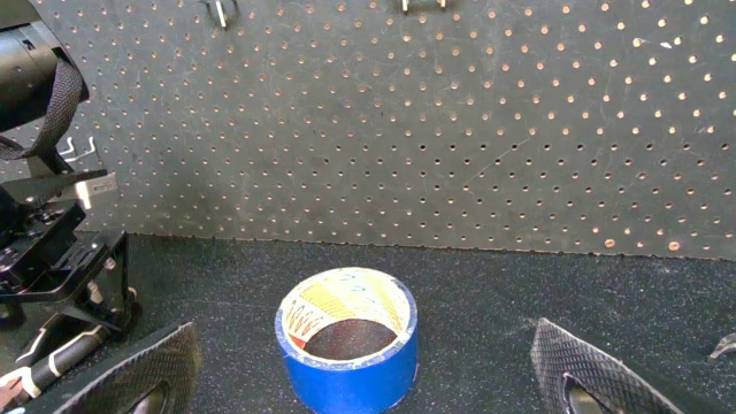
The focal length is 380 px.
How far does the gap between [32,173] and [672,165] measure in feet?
1.681

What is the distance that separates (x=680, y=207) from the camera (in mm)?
312

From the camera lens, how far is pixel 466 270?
0.341 m

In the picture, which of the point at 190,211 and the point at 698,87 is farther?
the point at 190,211

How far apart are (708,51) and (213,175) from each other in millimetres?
423

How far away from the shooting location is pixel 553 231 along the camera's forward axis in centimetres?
34.2

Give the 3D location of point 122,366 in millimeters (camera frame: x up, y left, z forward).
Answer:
(-30, 47, 71)

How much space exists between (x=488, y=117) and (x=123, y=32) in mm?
334

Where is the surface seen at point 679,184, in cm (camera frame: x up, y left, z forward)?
(2.1, -25.5, 30.4)

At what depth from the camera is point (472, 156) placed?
1.072ft

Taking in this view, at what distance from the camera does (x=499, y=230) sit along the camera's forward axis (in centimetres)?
35.1

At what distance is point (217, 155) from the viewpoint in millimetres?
375

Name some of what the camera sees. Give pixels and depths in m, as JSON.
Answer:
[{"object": "blue tape roll", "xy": [345, 340], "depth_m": 0.285}]

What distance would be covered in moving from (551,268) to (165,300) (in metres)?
0.349

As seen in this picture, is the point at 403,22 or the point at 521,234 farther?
the point at 521,234

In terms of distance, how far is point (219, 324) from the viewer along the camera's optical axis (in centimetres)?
31.0

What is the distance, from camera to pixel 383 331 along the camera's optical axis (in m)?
0.289

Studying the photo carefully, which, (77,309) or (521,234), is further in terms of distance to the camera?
(521,234)
